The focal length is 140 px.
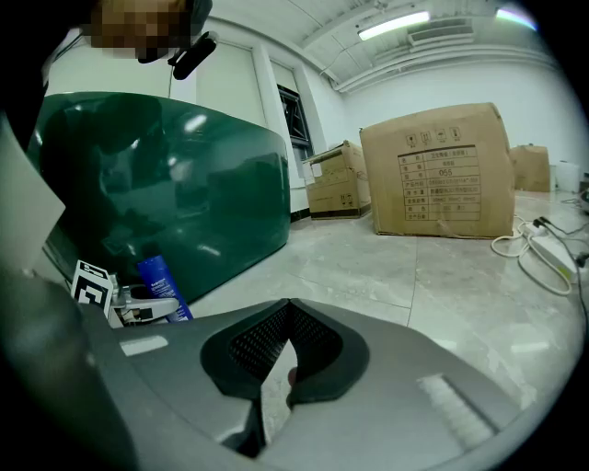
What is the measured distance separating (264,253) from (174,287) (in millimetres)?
357

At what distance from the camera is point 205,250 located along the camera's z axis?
0.34m

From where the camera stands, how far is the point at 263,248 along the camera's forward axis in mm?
530

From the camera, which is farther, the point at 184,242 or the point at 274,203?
the point at 274,203

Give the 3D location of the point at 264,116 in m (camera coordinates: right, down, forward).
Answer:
(-0.320, -1.301, 1.261)

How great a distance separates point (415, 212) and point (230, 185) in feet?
2.03

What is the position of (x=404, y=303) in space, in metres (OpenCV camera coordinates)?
(0.201, 0.127, 0.196)

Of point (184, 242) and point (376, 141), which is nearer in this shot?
point (184, 242)

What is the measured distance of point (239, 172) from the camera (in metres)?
0.40

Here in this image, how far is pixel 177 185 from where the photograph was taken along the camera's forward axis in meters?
0.26

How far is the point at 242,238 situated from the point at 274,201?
0.20 m

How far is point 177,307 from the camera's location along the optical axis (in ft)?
0.61

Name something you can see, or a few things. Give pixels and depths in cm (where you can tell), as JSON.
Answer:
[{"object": "bathtub", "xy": [167, 185], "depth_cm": 24.2}, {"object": "box", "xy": [442, 176]}]

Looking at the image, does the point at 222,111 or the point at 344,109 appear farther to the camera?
the point at 344,109

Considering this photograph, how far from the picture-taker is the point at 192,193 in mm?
294

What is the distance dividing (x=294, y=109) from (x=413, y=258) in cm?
250.1

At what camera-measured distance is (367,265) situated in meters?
0.35

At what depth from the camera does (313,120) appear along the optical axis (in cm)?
171.2
